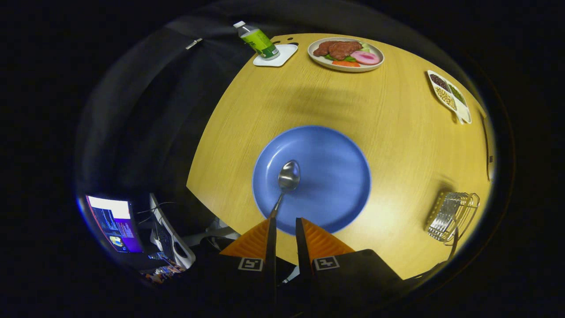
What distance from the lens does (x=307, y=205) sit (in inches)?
9.71

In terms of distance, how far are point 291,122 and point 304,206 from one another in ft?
0.631

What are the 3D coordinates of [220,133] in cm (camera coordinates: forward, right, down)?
(36.9, -18.5, -10.1)

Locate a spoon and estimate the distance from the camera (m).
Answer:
(287, 181), 0.259 m

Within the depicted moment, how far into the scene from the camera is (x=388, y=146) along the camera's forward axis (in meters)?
0.207

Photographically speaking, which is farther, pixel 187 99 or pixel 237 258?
pixel 187 99

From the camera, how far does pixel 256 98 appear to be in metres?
0.335

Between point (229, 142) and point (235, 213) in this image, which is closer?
point (235, 213)

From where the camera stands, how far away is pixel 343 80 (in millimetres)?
254

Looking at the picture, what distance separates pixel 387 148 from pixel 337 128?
4.02 inches

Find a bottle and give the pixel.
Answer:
(257, 40)

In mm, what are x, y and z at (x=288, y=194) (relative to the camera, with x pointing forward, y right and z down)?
(264, 4, 63)

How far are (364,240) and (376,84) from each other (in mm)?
364

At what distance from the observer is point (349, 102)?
24.4cm

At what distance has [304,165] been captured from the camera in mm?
259

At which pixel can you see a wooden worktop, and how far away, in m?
(397, 145), 0.199 m

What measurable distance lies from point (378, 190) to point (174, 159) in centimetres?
88.2

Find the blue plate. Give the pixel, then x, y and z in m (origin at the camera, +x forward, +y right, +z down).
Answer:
(335,176), at (0.234, 0.084, 0.023)

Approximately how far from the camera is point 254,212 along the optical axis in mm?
298

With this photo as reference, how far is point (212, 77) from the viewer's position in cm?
60.1

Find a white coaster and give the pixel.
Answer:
[284,54]

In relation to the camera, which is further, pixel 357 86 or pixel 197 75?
pixel 197 75

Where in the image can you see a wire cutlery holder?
(452, 215)
